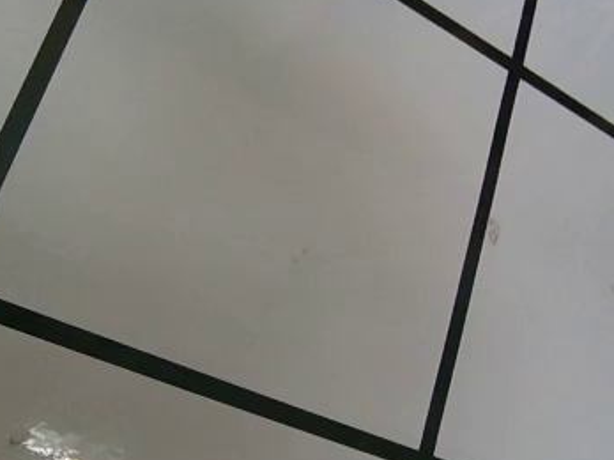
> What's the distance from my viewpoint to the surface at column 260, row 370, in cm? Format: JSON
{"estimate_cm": 13.4}
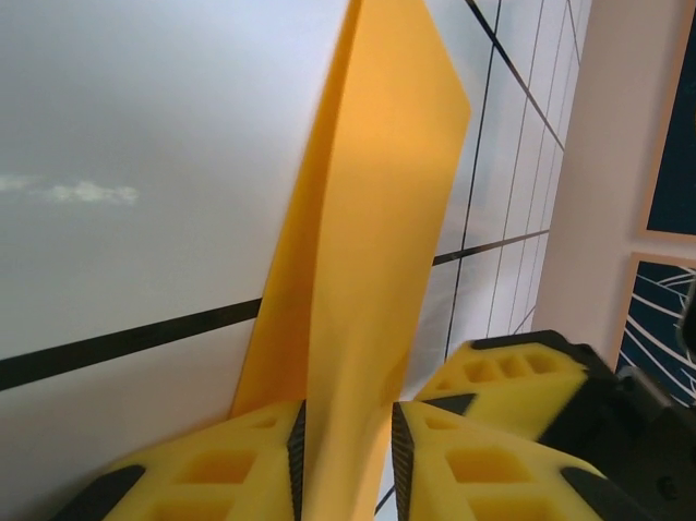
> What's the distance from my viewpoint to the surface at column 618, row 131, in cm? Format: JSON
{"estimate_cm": 56.6}
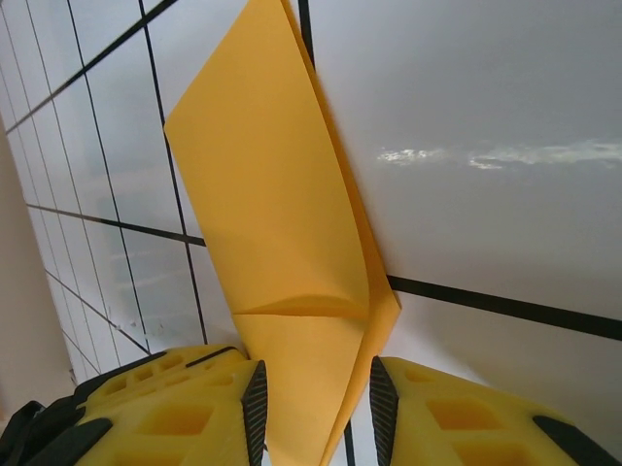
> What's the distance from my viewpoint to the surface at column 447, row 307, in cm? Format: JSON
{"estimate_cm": 9.4}
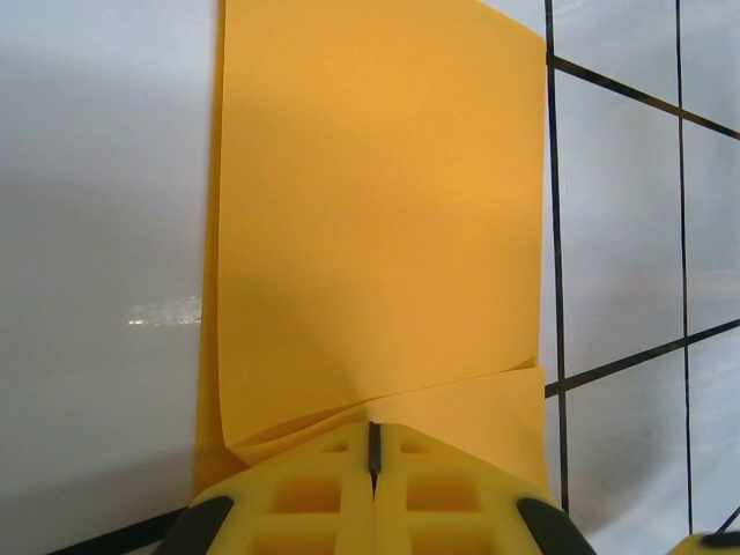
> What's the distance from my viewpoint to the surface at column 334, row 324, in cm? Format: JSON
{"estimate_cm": 9.2}
